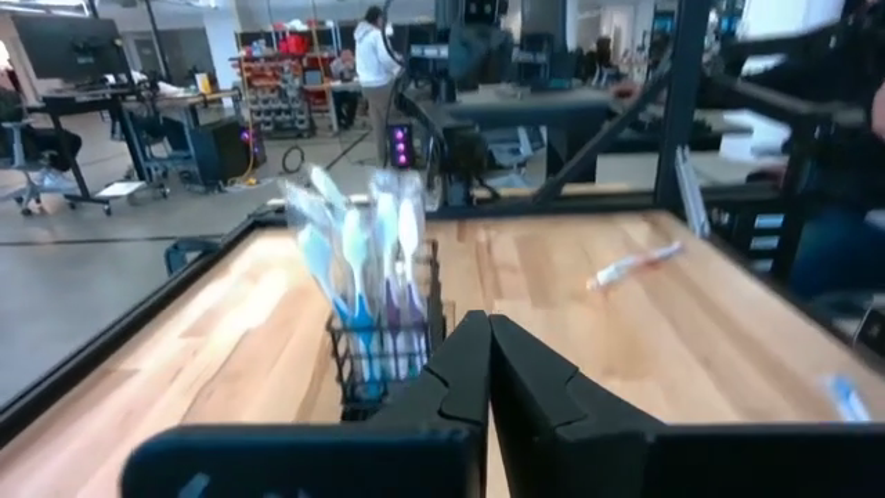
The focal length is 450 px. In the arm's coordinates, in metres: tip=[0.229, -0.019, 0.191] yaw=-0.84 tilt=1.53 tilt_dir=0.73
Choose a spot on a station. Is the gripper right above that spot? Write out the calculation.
Station: at (487, 363)
Going straight down, the gripper lands: below the image
Gap right in the image ≈ -0.002 m
Gap up in the image ≈ -0.029 m (measured in the arm's xy plane; from this camera angle, the point appears above the landing spot)
Image right, in the arm's axes = (cos(yaw), sin(yaw)) = (cos(-0.84), sin(-0.84)) = (0.667, -0.745)
Image up, in the arm's axes = (-sin(yaw), cos(yaw)) = (0.745, 0.667)
Move = gap right × image right + gap up × image up = -0.002 × (0.667, -0.745) + (-0.029) × (0.745, 0.667) = (-0.023, -0.018) m
Goal = tip + move = (0.229, -0.019) + (-0.023, -0.018) = (0.206, -0.037) m
Distance to move = √((-0.023)² + (-0.018)²) = 0.029 m
Lined up (within 0.02 m)? 0.029 ≥ 0.02, so no
